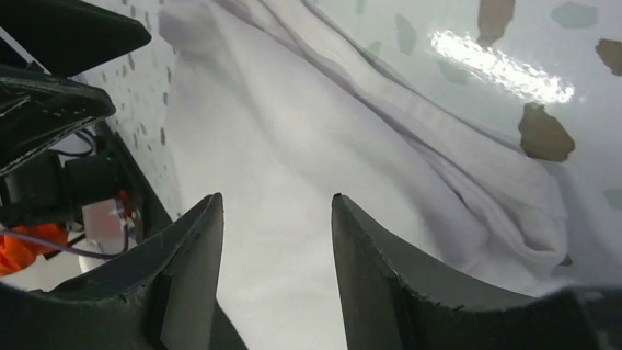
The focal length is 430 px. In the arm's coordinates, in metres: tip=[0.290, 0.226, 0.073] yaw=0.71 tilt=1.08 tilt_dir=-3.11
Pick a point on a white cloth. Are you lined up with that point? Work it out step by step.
White cloth: at (267, 133)
Where the gripper would land if lowered straight down: (376, 178)
Gap right in the picture ≈ -0.070 m
Gap up in the picture ≈ 0.006 m
Picture right, in the arm's axes = (cos(yaw), sin(yaw)) = (cos(0.71), sin(0.71)) = (0.758, 0.652)
Picture up, in the arm's axes = (-sin(yaw), cos(yaw)) = (-0.652, 0.758)
Move = gap right × picture right + gap up × picture up = -0.070 × (0.758, 0.652) + 0.006 × (-0.652, 0.758) = (-0.057, -0.041) m
New position = tip + move = (0.290, 0.226) + (-0.057, -0.041) = (0.233, 0.185) m
Length of the move = √((-0.057)² + (-0.041)²) = 0.070 m
Lined up (within 0.02 m)? 0.070 ≥ 0.02, so no
